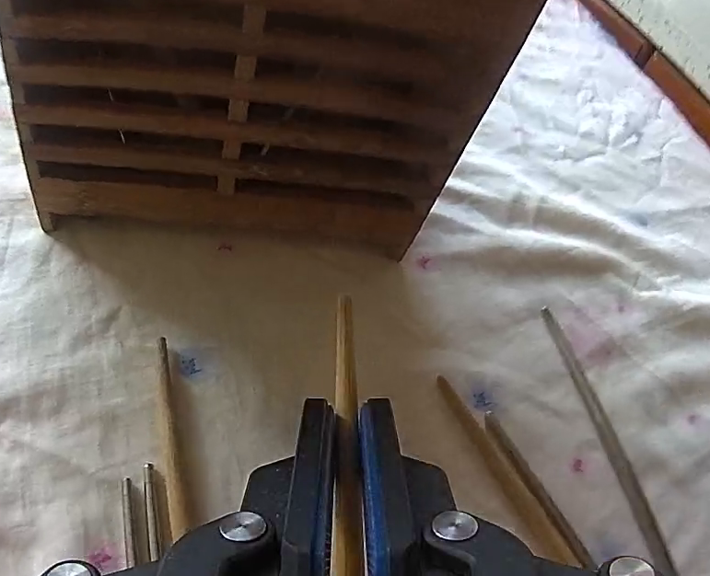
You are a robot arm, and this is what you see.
Between pixel (582,155) and pixel (673,409), the one lying at greater depth is pixel (582,155).
Pixel (685,293) lies at roughly 29 centimetres from the camera.
The 3D distance between pixel (582,155) and pixel (375,199) comes to 19 centimetres.
Checking pixel (375,199) against pixel (611,293), the one with less depth is pixel (375,199).
Of pixel (673,545) and pixel (280,572), the one in front from the camera's view is pixel (280,572).
